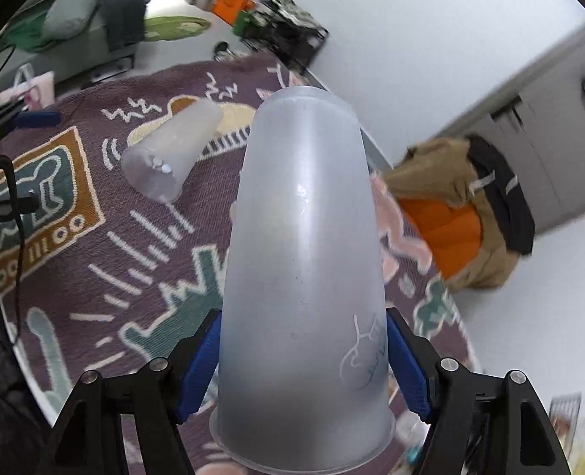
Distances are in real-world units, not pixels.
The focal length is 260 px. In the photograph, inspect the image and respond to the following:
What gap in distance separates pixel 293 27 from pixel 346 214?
1.93 metres

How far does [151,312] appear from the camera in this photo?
0.25 meters

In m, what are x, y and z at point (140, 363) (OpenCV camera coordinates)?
(-0.166, 0.134, 0.221)

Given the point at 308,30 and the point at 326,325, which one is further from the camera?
the point at 308,30

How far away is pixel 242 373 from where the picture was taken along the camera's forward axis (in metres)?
0.08

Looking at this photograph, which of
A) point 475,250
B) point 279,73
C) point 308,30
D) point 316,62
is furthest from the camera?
point 316,62

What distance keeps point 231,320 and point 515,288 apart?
1458 millimetres

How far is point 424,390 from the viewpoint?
0.06 m

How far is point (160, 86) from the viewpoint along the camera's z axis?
334 millimetres

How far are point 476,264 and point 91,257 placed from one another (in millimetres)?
1035

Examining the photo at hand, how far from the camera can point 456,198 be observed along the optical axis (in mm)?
823

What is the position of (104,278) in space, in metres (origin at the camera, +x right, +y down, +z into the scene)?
(-0.213, 0.044, 0.235)

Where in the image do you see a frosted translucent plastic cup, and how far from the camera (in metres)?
(304, 250), 0.084 metres

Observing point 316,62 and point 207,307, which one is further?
point 316,62

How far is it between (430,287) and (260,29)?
2.12 m

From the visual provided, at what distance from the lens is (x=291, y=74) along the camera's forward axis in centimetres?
45.0

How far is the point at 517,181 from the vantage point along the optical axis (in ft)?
2.24

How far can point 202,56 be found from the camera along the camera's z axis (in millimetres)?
1456
